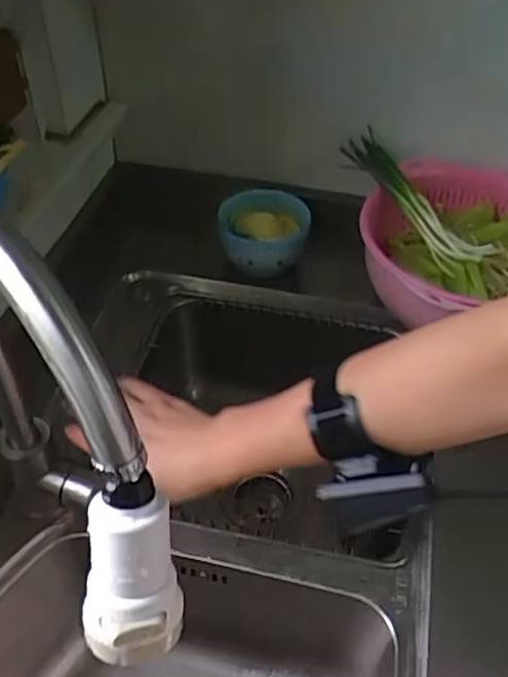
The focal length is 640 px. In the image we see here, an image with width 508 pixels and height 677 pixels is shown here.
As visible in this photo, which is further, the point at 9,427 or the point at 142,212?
the point at 142,212

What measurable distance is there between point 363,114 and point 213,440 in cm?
60.4

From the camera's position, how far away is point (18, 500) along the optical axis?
0.555m

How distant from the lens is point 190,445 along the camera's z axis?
45.8 cm

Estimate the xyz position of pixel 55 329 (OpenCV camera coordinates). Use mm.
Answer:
(-87, -4, 280)

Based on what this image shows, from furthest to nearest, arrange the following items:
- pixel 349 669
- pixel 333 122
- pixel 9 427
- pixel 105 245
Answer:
pixel 333 122, pixel 105 245, pixel 349 669, pixel 9 427

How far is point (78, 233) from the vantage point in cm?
77.3

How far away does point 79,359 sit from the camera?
28.1cm

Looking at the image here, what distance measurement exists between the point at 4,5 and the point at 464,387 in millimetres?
577

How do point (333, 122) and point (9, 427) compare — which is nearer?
point (9, 427)

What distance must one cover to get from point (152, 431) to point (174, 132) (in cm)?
66.7

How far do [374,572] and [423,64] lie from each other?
598 mm

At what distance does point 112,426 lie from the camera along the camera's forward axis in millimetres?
293

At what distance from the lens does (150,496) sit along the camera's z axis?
31.6 centimetres

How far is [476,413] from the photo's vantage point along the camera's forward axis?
36.4cm

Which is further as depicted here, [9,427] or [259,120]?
[259,120]

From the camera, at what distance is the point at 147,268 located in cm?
84.5

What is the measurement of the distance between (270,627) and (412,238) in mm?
473

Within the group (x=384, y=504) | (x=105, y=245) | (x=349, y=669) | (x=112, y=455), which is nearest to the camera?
(x=112, y=455)

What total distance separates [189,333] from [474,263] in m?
0.360

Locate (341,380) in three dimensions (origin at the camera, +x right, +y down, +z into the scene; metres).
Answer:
(0.056, 0.027, 0.408)

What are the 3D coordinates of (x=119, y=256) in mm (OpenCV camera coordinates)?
(-172, -104, 819)

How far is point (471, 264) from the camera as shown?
70.1 centimetres
